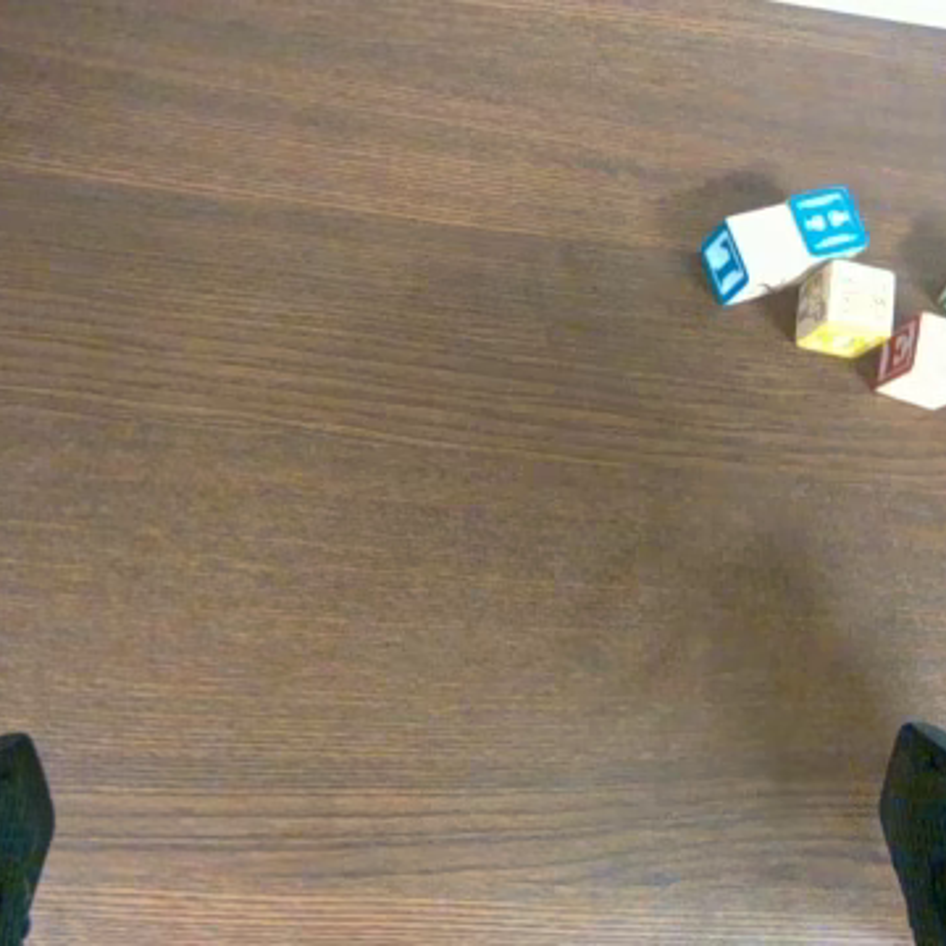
Advance the TCP 20 cm along its approach direction: would it remain short of the blue-and-white block? Answer yes or no. Answer: Yes.
Camera view: the blue-and-white block left or right of the gripper? Answer: Right.
